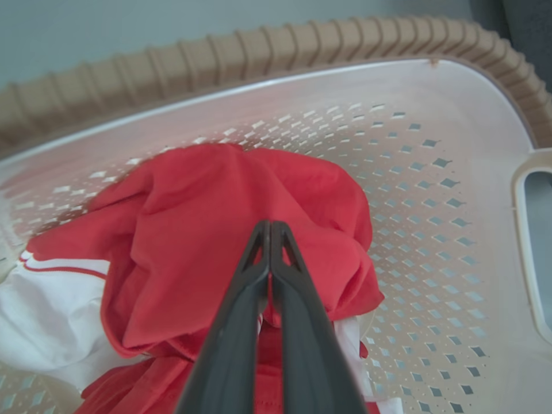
What's the camera's distance to the basket at <448, 173>?
A. 0.314 m
B. 0.162 m
-> B
What's the camera's distance to the point at <19, 353>?
A. 0.087 m
B. 0.139 m
-> B
What's the camera's distance to the point at <401, 61>?
A. 0.027 m
B. 0.107 m
C. 0.054 m
-> B
What's the camera's distance to the point at <371, 120>?
A. 0.416 m
B. 0.162 m
C. 0.666 m
D. 0.259 m
-> B
